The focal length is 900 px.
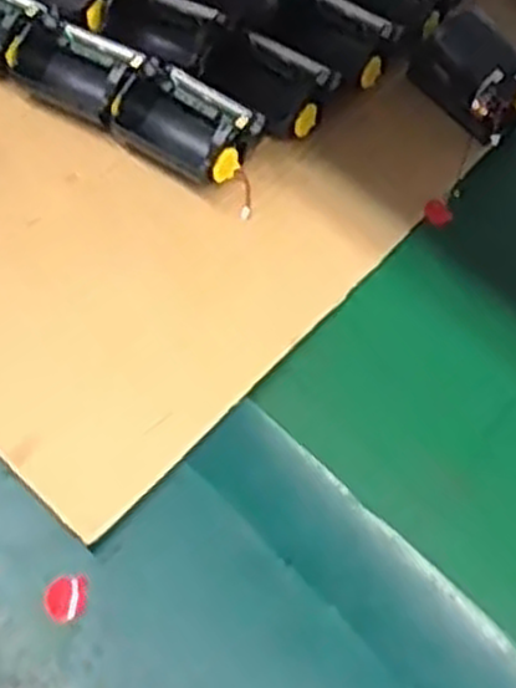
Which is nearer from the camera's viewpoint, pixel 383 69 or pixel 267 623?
pixel 267 623

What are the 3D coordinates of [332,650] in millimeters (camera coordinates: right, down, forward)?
(29, 119, 396)

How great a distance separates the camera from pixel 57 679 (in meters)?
0.379

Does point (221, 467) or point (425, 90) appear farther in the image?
point (425, 90)

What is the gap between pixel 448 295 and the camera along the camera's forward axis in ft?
1.580

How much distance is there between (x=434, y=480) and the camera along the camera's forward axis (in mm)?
441

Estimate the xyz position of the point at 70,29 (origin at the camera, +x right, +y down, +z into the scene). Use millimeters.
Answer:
(-111, -186, 508)

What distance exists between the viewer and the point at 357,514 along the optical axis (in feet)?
1.350

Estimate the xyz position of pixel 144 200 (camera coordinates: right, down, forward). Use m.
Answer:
(-0.062, -0.079, 0.488)

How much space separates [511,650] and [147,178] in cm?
28.4

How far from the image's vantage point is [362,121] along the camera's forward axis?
529 mm

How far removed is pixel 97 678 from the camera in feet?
1.251

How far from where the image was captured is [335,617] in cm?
40.2

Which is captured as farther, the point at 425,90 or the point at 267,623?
the point at 425,90

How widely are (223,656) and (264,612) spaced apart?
0.023m

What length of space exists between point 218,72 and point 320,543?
0.856 ft

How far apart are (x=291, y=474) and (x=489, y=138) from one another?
229mm

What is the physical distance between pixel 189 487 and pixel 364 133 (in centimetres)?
23.6

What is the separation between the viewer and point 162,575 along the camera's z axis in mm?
399

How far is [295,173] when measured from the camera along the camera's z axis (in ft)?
1.667

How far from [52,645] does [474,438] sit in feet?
0.688
